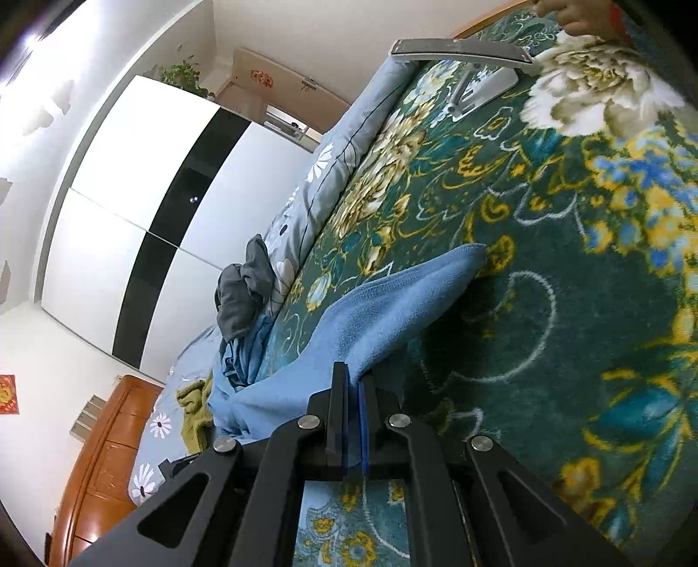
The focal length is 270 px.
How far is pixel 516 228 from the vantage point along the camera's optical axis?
0.463 ft

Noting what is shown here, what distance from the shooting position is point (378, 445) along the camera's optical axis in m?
0.071

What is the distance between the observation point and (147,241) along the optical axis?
1.474 meters

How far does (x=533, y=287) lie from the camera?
4.70 inches

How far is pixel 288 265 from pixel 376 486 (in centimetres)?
46.8

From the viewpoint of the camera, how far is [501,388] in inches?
4.45

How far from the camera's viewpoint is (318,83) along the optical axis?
2.219 meters

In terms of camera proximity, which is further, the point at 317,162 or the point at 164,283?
the point at 164,283

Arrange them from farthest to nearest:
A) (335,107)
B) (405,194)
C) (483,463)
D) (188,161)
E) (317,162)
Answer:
(335,107) → (188,161) → (317,162) → (405,194) → (483,463)

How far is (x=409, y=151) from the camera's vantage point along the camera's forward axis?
1.104 ft

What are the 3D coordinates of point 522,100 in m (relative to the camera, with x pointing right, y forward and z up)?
(0.166, 0.159, 0.188)

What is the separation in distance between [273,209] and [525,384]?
1.879 meters

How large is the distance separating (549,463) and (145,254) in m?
2.116

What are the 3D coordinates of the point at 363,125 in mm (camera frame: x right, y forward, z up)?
(36, 518, 393)

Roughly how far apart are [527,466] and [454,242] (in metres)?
0.157

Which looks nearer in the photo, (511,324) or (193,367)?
(511,324)

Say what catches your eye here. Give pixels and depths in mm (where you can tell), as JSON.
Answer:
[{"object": "stand", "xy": [471, 69]}, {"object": "wardrobe", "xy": [144, 183], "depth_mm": 1354}, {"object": "dark green flowered blanket", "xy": [567, 305], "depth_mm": 98}]

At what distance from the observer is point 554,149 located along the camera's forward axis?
12.3 cm
